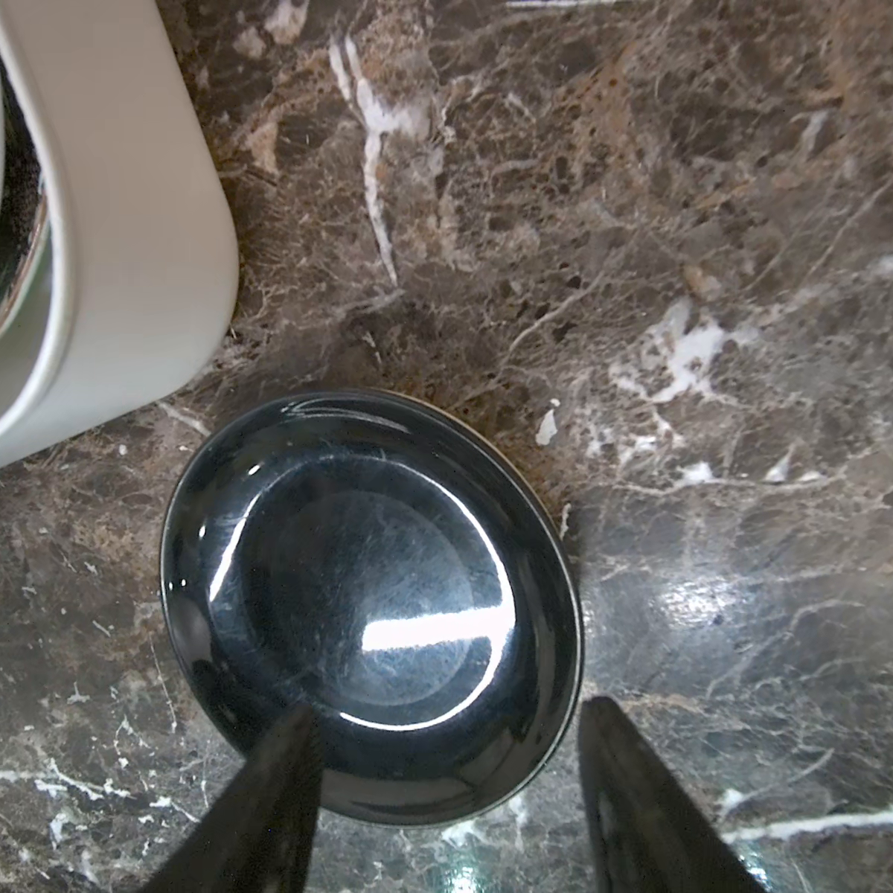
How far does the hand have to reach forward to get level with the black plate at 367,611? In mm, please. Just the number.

73

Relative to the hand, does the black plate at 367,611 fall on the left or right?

left

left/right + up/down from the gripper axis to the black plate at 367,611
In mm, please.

left 28, then down 43

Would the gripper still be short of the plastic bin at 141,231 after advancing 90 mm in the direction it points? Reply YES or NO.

NO

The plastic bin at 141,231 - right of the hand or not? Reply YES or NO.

NO

